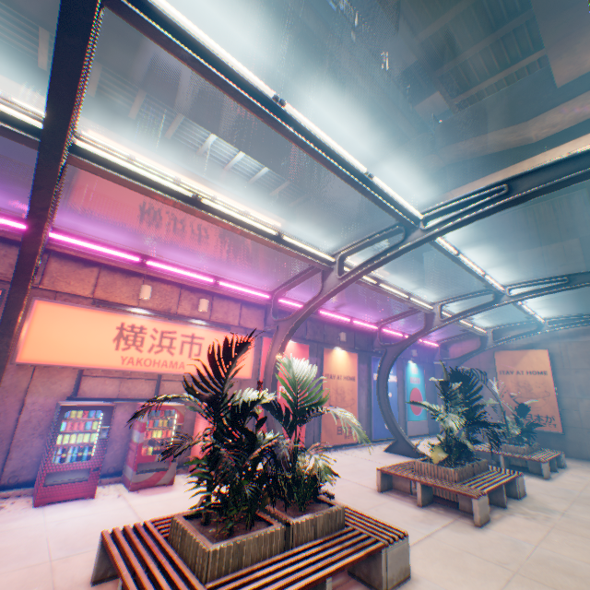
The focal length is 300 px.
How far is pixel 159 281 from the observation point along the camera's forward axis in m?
9.75

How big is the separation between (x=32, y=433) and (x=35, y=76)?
14457 millimetres

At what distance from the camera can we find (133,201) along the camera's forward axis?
29688 mm

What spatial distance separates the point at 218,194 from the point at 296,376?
15592 millimetres

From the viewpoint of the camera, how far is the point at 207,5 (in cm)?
1046

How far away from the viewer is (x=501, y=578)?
478cm

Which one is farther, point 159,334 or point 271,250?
point 271,250

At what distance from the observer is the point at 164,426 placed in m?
8.29

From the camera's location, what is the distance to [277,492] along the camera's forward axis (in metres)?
4.22

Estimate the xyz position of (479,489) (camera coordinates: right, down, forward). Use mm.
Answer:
(4489, 4735, 7164)

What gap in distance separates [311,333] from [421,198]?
9356mm

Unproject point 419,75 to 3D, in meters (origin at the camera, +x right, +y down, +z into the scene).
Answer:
(12.01, -21.14, 28.36)

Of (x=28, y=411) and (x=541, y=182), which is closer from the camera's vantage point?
(x=541, y=182)

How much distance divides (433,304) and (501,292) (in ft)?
9.13

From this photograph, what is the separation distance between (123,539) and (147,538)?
1.05ft

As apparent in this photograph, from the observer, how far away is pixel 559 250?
17.9m

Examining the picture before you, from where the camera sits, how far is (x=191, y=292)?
1039 centimetres

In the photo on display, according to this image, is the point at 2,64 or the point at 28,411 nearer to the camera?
the point at 28,411

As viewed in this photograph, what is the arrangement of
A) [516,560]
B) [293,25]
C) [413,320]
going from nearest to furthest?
[516,560], [293,25], [413,320]

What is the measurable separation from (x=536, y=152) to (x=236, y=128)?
42.1 ft

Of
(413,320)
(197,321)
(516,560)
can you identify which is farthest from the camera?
(413,320)

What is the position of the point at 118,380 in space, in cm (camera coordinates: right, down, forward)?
(-510, 246, 852)

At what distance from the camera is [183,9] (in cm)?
1038
